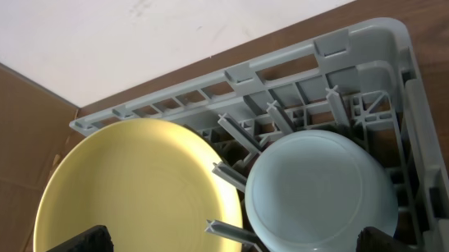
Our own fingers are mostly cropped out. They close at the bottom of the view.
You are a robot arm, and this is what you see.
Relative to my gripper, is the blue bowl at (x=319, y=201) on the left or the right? Right
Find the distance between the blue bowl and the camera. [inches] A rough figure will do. 7 inches
